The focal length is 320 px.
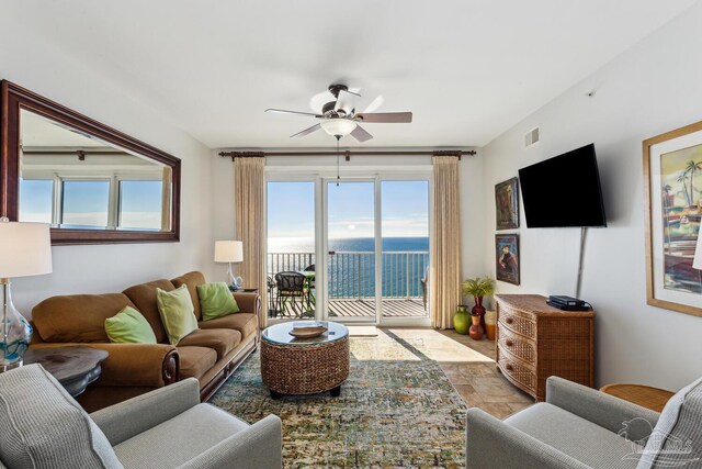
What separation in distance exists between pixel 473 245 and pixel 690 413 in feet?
13.3

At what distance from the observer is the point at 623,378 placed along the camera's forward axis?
2273 mm

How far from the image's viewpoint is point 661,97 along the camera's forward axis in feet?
6.52

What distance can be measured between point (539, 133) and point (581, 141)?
2.12 ft

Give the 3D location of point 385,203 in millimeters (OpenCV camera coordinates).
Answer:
(516, -459, 4750)

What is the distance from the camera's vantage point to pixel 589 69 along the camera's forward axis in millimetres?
2484

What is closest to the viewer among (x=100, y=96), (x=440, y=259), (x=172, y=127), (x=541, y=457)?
(x=541, y=457)

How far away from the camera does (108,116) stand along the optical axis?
2.69 metres

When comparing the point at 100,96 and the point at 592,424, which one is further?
the point at 100,96

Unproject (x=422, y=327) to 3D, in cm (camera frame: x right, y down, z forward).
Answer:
(104, 135, 461)

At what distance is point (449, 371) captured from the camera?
3096mm

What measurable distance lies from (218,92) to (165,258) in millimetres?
1873

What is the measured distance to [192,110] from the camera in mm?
3266

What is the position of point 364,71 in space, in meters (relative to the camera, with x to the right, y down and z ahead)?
(0.11, -1.28, 2.50)

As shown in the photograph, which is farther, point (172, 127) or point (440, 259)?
point (440, 259)

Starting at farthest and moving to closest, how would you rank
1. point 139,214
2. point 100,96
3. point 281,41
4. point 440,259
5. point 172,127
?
point 440,259, point 172,127, point 139,214, point 100,96, point 281,41

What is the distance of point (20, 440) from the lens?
0.67 meters

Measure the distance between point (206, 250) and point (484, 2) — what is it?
13.7 feet

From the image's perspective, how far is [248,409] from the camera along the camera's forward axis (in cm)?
242

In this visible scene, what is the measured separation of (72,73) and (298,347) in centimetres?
264

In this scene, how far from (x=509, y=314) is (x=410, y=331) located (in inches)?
72.4

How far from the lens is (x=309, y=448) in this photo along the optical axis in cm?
197
